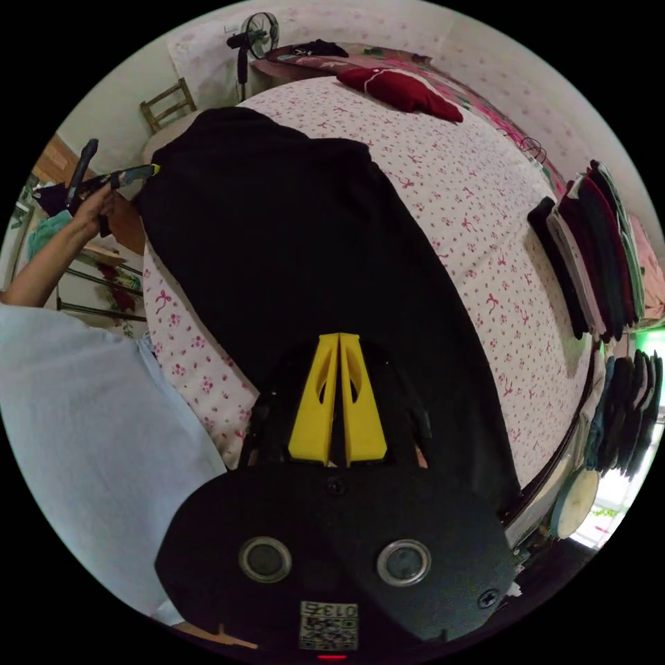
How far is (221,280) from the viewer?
0.676 ft

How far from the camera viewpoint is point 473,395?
22.9 cm

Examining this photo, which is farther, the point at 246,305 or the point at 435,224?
the point at 435,224

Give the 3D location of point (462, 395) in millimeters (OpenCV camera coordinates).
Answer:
(181, 82, 229)

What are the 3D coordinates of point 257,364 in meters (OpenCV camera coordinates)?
(-0.086, 0.031, 0.208)

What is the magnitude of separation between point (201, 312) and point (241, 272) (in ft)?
0.225

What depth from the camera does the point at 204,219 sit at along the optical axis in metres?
0.204

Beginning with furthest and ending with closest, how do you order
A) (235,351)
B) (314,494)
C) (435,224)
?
(435,224)
(235,351)
(314,494)

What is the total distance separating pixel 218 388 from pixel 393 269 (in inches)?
10.47

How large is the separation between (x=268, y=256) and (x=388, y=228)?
157mm

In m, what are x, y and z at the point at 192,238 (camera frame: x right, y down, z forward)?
(-0.190, -0.132, 0.201)

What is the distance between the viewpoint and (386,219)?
225 millimetres

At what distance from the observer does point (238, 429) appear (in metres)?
0.217

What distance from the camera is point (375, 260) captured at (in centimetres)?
22.4

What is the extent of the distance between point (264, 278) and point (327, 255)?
3.08 inches

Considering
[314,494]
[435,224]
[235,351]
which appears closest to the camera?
[314,494]

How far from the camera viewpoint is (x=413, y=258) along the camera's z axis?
0.739 ft

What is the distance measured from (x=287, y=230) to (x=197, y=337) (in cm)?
17.9

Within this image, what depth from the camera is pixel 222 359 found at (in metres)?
0.219

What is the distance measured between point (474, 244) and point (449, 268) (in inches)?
3.46

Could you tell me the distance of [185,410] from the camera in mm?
209

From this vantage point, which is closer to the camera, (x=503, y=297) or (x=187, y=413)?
(x=187, y=413)

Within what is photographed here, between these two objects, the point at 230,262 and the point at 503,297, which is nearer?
the point at 230,262
